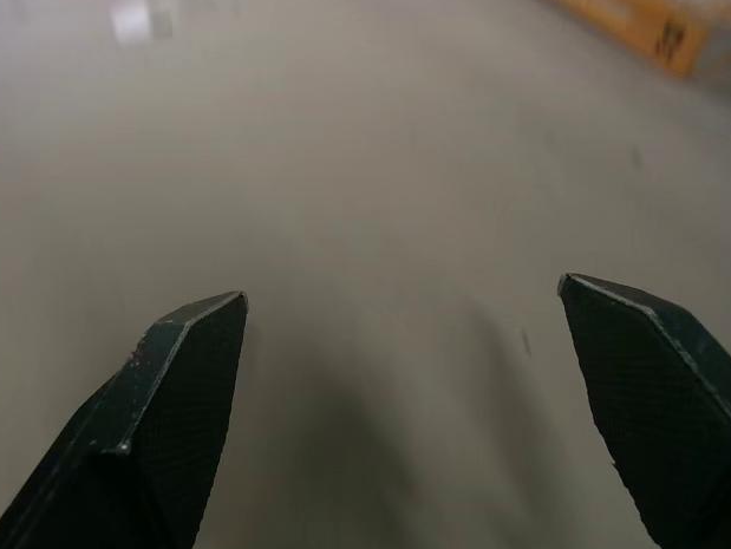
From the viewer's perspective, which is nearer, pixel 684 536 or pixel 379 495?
pixel 684 536

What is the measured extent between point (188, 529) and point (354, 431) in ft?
0.16

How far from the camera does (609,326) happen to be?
0.269 ft

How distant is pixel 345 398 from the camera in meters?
0.12

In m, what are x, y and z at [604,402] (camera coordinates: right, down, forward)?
(0.043, 0.023, 0.084)

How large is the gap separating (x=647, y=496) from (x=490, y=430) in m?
0.05

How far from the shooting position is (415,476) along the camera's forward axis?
0.11 metres

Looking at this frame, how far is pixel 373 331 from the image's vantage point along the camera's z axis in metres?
0.13

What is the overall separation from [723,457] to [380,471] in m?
0.07

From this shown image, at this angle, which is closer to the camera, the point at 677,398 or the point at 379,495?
the point at 677,398

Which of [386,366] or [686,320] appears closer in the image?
[686,320]

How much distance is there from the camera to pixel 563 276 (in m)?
0.10

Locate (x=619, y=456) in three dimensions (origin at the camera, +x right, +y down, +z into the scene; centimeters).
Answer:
(4.3, 3.1, 7.9)

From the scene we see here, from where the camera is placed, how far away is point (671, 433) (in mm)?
67

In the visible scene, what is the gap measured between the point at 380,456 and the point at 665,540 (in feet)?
0.19

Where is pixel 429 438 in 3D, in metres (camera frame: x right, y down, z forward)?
(0.016, 0.040, 0.114)

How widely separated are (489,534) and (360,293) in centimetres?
6.8

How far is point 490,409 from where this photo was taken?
11.9 centimetres

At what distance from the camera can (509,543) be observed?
0.330 ft

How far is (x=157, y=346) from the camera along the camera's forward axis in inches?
2.70

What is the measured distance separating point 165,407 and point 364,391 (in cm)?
6.2
